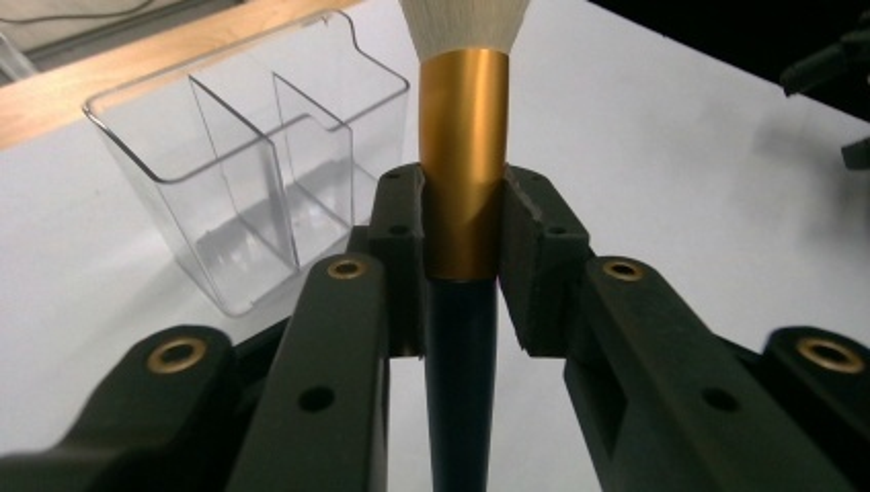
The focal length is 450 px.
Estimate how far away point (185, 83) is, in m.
0.20
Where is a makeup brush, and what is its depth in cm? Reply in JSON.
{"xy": [462, 29], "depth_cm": 9.8}
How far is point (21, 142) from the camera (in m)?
0.31
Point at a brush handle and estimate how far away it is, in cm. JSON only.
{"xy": [460, 322], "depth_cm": 10.9}
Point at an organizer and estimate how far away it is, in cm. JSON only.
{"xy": [251, 134], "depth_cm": 18.4}
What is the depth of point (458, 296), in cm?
10.8
